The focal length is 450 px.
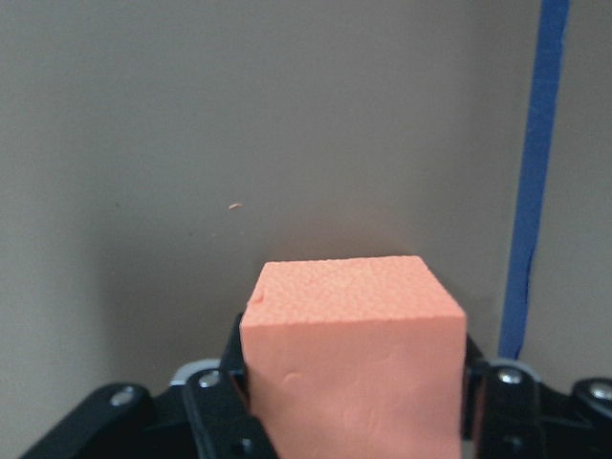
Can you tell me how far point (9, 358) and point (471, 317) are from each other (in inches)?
7.26

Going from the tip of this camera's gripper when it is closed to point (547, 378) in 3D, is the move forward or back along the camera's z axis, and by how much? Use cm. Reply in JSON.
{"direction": "forward", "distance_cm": 1.9}

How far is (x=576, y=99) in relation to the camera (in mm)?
155

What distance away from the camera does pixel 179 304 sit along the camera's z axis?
0.173m

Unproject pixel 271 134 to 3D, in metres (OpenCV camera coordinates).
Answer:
(-0.015, -0.033, 0.159)

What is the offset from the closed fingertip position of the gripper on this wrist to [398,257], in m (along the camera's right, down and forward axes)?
(0.020, -0.028, 0.005)

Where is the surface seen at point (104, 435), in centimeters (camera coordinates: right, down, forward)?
(-4.2, 4.2, 9.0)

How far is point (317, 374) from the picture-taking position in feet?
0.382

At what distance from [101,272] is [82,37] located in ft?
0.276

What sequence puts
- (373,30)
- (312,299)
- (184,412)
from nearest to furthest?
1. (184,412)
2. (312,299)
3. (373,30)

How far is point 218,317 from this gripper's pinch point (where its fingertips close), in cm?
5.1

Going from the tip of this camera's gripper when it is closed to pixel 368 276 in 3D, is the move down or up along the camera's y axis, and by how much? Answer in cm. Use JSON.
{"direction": "up", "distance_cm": 2.3}

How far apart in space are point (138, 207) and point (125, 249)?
17mm

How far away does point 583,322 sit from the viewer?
173 mm

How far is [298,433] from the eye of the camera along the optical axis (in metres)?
0.119

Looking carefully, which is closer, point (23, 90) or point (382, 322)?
point (382, 322)

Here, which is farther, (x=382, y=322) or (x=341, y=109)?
(x=341, y=109)

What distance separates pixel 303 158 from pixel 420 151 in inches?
1.64

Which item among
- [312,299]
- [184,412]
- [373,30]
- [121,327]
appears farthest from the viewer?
[121,327]

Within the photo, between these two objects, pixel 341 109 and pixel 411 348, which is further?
pixel 341 109

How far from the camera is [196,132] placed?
159 millimetres

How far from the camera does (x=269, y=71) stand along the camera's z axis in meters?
0.155

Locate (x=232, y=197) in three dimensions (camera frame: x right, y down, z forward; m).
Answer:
(-0.030, -0.011, 0.164)

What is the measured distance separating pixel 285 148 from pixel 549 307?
0.117 metres

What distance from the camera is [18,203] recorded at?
0.166 metres

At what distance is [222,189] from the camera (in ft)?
0.537

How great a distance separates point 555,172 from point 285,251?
0.102 meters
